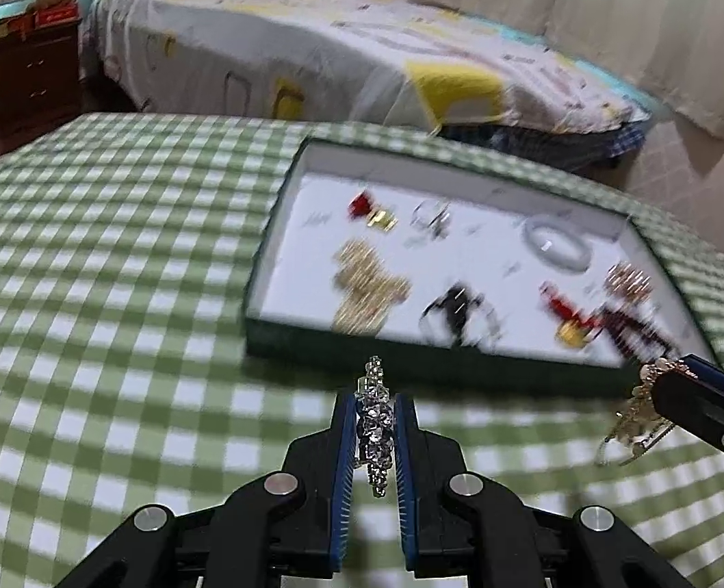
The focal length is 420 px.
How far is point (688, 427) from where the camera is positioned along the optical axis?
11.0 cm

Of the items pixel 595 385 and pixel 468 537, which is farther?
pixel 595 385

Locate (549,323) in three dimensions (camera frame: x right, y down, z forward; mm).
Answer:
(128, 20, 270)

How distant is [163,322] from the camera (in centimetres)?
21.4

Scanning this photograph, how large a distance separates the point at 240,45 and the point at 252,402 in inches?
29.39

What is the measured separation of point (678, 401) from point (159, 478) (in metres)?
0.21

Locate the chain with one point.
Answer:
(636, 419)

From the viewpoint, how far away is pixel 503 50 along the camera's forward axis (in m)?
1.00

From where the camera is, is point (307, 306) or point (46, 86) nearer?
point (307, 306)

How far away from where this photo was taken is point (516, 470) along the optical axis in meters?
0.19

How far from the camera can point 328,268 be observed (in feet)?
0.88

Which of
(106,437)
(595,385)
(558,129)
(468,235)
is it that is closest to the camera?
(106,437)

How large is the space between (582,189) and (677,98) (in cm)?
126.8

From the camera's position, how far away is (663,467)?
19.5 centimetres

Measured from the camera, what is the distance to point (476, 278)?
290 millimetres

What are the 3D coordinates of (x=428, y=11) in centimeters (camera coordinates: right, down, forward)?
(28.0, -124.7, 154.1)

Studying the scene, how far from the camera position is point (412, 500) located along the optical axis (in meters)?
0.08

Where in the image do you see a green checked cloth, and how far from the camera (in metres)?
(68, 303), 0.206 metres

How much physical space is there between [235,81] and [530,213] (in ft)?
2.11
